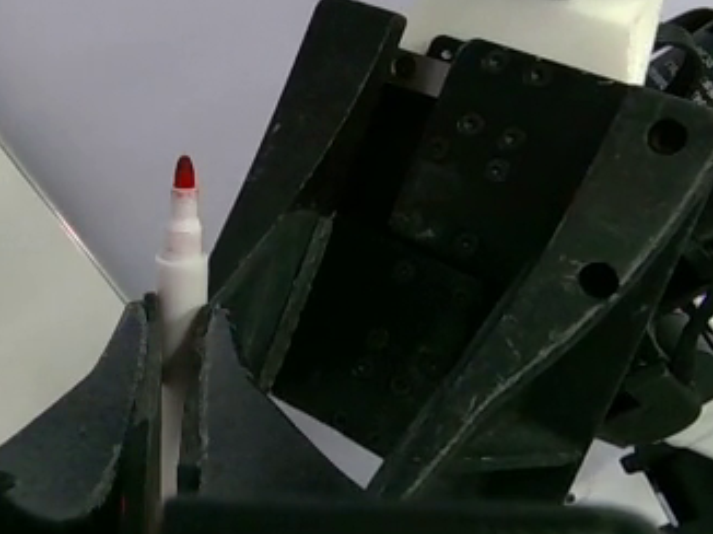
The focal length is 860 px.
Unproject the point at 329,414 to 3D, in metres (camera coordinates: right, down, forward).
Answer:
(-0.007, 0.037, 0.219)

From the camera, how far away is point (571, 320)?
16.7cm

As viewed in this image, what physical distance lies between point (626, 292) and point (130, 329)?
9.6 cm

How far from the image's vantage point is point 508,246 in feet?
0.659

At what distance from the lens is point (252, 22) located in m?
0.761

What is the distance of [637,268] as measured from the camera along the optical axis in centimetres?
17.1

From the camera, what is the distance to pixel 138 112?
804 mm

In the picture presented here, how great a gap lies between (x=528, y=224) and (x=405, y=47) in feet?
0.193

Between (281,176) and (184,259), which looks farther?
(281,176)

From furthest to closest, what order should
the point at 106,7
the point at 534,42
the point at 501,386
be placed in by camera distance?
the point at 106,7
the point at 534,42
the point at 501,386

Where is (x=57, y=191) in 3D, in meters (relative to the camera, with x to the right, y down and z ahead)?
(-0.306, -0.077, 0.844)

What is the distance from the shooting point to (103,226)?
849 mm

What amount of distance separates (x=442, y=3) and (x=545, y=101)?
46 mm

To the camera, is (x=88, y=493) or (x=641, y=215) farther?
(x=641, y=215)

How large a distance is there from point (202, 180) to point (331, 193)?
63.8 cm

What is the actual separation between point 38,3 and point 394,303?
0.705 metres

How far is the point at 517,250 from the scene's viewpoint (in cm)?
20.0

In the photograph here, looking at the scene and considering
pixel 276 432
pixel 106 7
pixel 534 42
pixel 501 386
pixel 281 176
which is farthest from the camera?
pixel 106 7

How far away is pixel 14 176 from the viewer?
767 mm

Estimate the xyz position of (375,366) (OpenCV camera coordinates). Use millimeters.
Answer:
(4, 24, 214)

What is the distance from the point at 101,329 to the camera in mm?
752

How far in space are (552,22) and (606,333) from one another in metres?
0.077

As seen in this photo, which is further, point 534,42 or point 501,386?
point 534,42
